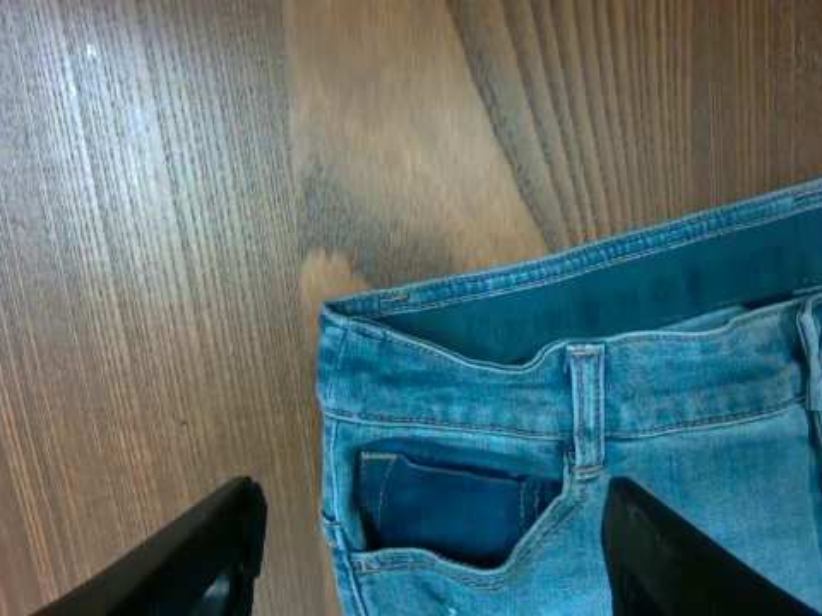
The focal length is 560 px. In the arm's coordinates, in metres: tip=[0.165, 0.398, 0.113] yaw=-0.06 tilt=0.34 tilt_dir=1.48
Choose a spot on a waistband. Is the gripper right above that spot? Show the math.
Waistband: at (444, 349)
Going straight down, the gripper lands at: (429, 364)
Gap right in the picture ≈ 0.006 m
Gap up in the picture ≈ 0.005 m
Picture right, in the arm's axes = (cos(yaw), sin(yaw)) = (cos(-0.06), sin(-0.06)) = (0.998, -0.060)
Picture up, in the arm's axes = (-sin(yaw), cos(yaw)) = (0.060, 0.998)
Move = gap right × picture right + gap up × picture up = 0.006 × (0.998, -0.060) + 0.005 × (0.060, 0.998) = (0.006, 0.005) m
New position = tip + move = (0.165, 0.398) + (0.006, 0.005) = (0.171, 0.403) m
Distance to move = √(0.006² + 0.005²) = 0.008 m
Lined up (within 0.02 m)? 0.008 < 0.02, so yes
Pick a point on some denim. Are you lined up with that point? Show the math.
Denim: at (619, 358)
Going straight down, the gripper lands at: (429, 364)
Gap right in the picture ≈ 0.070 m
Gap up in the picture ≈ 0.003 m
Picture right, in the arm's axes = (cos(yaw), sin(yaw)) = (cos(-0.06), sin(-0.06)) = (0.998, -0.060)
Picture up, in the arm's axes = (-sin(yaw), cos(yaw)) = (0.060, 0.998)
Move = gap right × picture right + gap up × picture up = 0.070 × (0.998, -0.060) + 0.003 × (0.060, 0.998) = (0.070, -0.001) m
New position = tip + move = (0.165, 0.398) + (0.070, -0.001) = (0.235, 0.397) m
Distance to move = √(0.070² + (-0.001)²) = 0.070 m
Lined up (within 0.02 m)? 0.070 ≥ 0.02, so no
